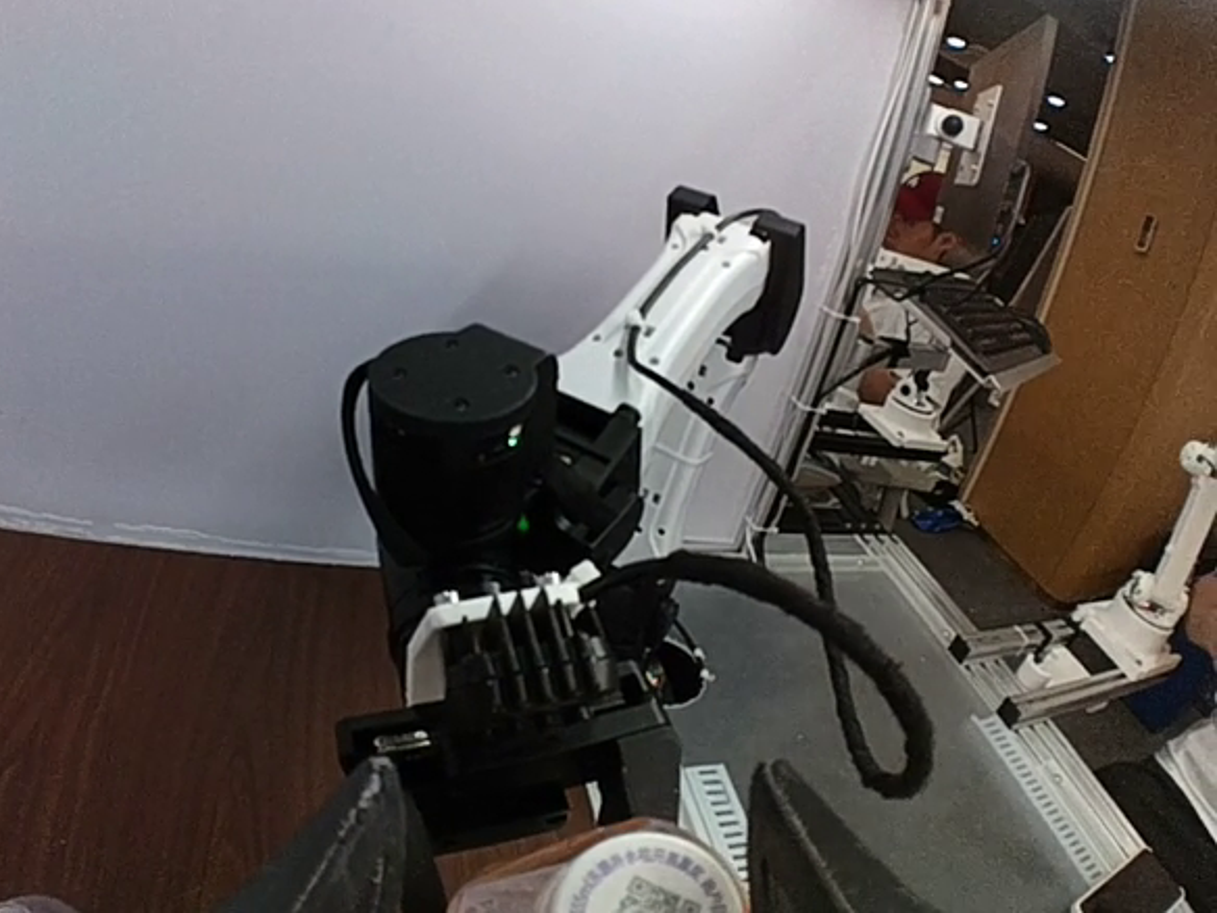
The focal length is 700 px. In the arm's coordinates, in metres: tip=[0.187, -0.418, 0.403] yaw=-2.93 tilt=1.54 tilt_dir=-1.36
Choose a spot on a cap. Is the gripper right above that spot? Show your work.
Cap: pixel (644, 874)
Spot straight below the gripper: (566, 826)
Offset right in the picture ≈ 0.011 m
Offset up in the picture ≈ -0.010 m
Picture right, in the arm's axes = (cos(yaw), sin(yaw)) = (cos(-2.93), sin(-2.93)) = (-0.978, -0.210)
Picture up, in the arm's axes = (-sin(yaw), cos(yaw)) = (0.210, -0.978)
Move = offset right · picture right + offset up · picture up = 0.011 · (-0.978, -0.210) + (-0.010) · (0.210, -0.978) = (-0.013, 0.007) m
New position = tip + move = (0.187, -0.418) + (-0.013, 0.007) = (0.174, -0.411) m
Distance to move = √((-0.013)² + 0.007²) = 0.015 m
Lined up (within 0.02 m)? 0.015 < 0.02, so yes
